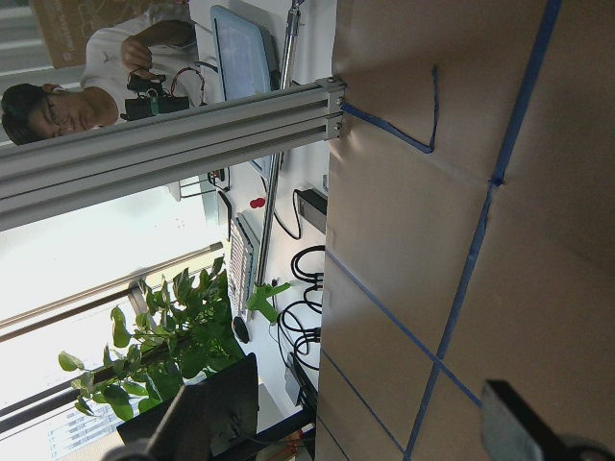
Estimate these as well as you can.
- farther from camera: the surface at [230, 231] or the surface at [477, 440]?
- the surface at [230, 231]
